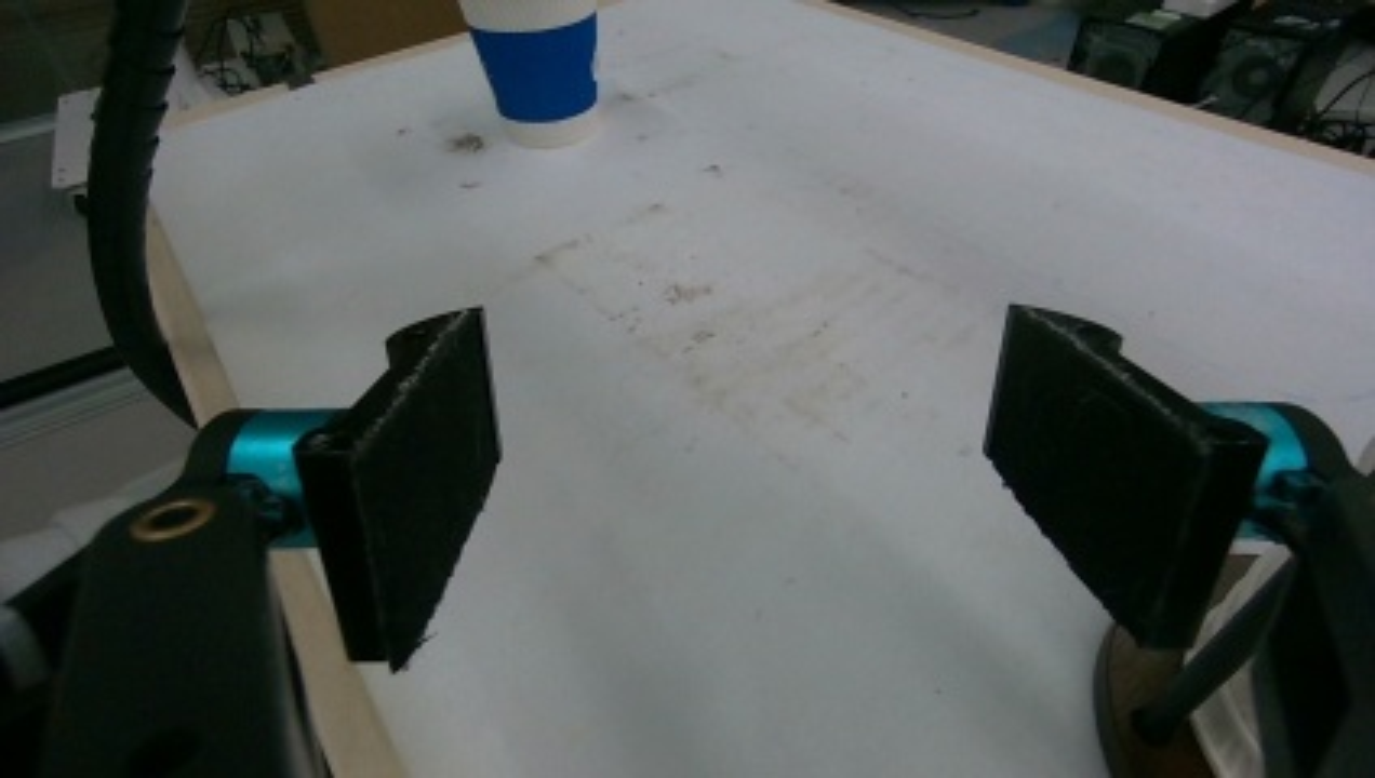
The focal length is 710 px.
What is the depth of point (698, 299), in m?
0.310
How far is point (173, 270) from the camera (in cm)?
34.8
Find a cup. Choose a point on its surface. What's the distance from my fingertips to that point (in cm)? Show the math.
Where the fingertips would meet: at (743, 429), depth ≈ 11.2 cm
Cup: at (533, 34), depth ≈ 37.4 cm
Ahead = object depth − fingertip depth = 37.4 − 11.2 = 26.2 cm
Right of the fingertips ≈ -9.1 cm
Down from the fingertips ≈ -19.5 cm
Straight-line distance = √(ahead² + right² + down²) = √(26.2² + (-9.1)² + (-19.5)²) = 33.9 cm
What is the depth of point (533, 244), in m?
0.349
